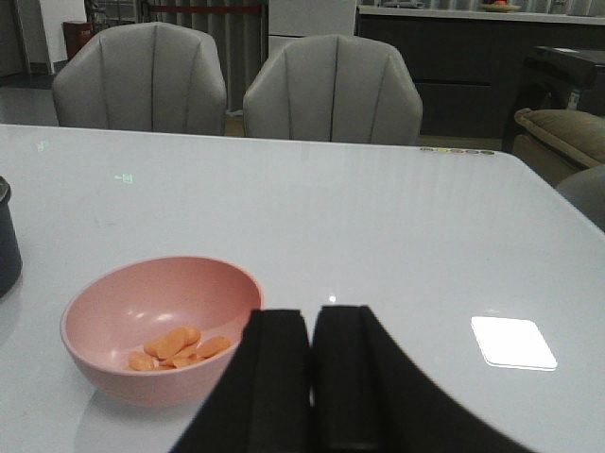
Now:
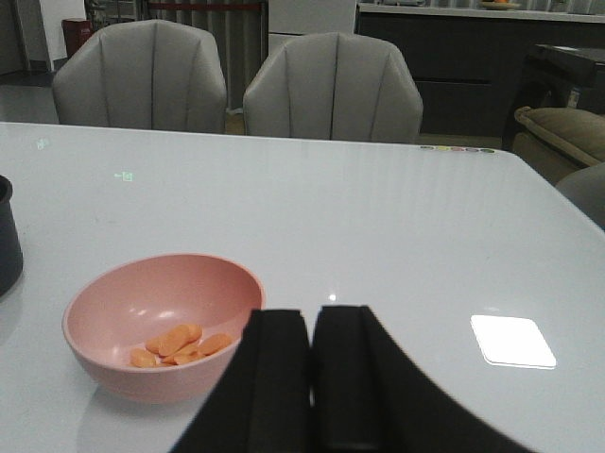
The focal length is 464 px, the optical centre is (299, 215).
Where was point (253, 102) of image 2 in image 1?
[253, 104]
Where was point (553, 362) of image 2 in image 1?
[554, 364]
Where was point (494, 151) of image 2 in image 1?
[494, 153]
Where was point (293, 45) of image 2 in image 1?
[293, 47]
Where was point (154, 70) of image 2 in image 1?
[154, 72]
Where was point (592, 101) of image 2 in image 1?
[592, 103]
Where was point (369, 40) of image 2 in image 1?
[368, 42]
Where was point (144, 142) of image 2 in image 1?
[143, 143]
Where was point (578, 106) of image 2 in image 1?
[578, 107]
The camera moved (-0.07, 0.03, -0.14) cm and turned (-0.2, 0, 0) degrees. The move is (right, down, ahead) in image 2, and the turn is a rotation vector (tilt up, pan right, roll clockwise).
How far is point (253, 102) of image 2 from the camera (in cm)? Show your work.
Same point in image 1: (253, 104)
Lens distortion: small
Corrected for the turn = (253, 104) rotated by (0.2, 0, 0) degrees = (253, 102)
Shift in x = 253 - 253 = 0 px, too small to triangulate
Depth ≈ 122.5 cm
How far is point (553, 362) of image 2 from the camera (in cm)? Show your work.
Same point in image 1: (554, 364)
Lens distortion: small
Corrected for the turn = (554, 364) rotated by (0.2, 0, 0) degrees = (554, 362)
Shift in x = 554 - 553 = 1 px, too small to triangulate
Depth ≈ 37.6 cm
